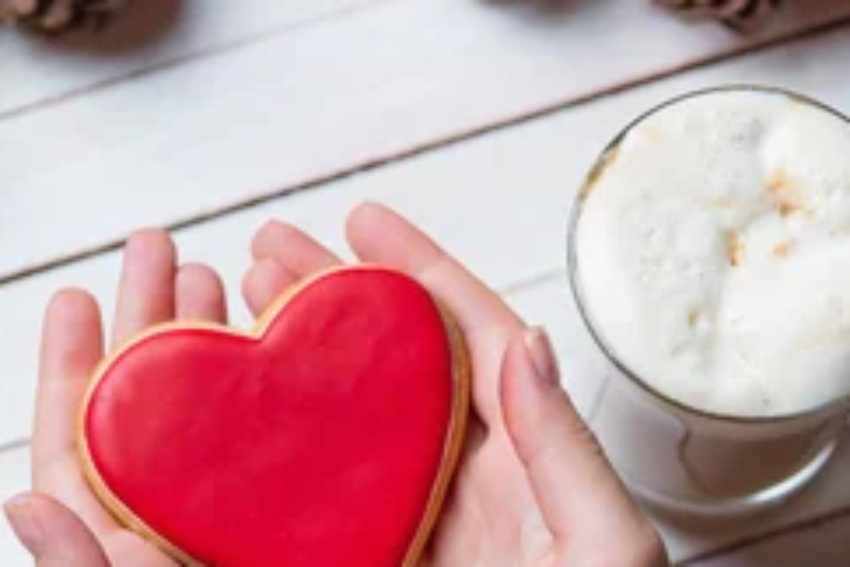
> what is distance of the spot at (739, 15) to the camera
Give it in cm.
Its depth is about 84.2 cm.
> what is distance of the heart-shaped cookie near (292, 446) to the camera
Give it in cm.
Its depth is about 76.1 cm.
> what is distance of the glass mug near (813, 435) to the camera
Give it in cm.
Its depth is about 79.3 cm.
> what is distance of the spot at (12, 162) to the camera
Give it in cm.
Its depth is about 85.6 cm.
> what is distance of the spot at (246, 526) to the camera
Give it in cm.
Its depth is about 76.1 cm.
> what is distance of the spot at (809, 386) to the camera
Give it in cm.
Its depth is about 73.8 cm.
